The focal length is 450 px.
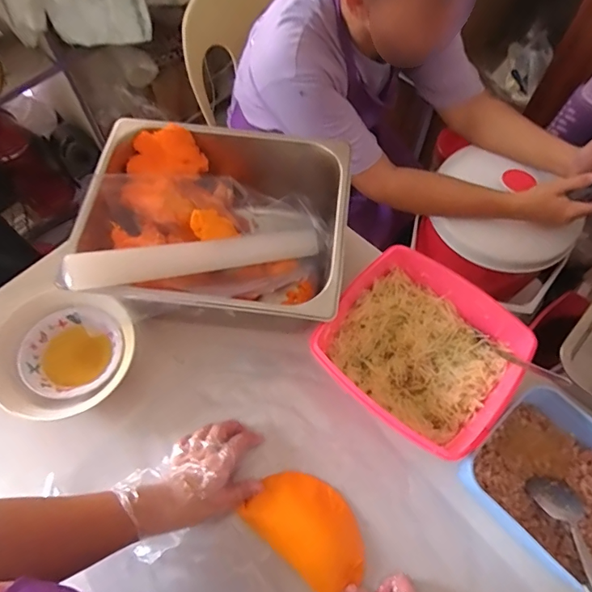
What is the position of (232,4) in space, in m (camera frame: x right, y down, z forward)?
(-0.128, -0.594, 0.937)

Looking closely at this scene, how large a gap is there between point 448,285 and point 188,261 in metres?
0.333

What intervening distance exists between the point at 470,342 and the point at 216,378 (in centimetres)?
33.6

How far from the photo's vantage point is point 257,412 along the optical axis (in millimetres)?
595

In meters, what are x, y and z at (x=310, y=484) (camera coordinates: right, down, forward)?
(0.019, 0.233, 0.547)

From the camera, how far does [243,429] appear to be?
0.558 meters

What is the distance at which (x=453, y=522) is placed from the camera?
1.674ft

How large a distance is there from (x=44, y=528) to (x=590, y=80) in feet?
3.806

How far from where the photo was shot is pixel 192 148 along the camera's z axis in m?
0.620

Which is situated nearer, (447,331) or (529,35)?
(447,331)

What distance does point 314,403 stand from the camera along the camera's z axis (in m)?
0.593

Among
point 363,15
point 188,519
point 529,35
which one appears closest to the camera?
point 188,519

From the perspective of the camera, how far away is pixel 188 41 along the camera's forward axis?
0.952 metres

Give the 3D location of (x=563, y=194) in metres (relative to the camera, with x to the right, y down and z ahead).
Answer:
(0.393, -0.148, 0.651)

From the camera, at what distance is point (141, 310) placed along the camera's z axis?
499 mm

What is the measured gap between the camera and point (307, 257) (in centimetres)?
66.7

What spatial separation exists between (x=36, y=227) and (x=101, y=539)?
1.388 m

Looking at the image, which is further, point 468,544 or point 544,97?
point 544,97

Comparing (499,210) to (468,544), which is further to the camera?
(499,210)

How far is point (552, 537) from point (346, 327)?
344mm

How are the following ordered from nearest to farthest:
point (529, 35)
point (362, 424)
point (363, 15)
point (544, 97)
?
point (362, 424), point (363, 15), point (544, 97), point (529, 35)

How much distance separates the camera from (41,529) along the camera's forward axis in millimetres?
414

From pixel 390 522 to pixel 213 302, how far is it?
1.100 feet
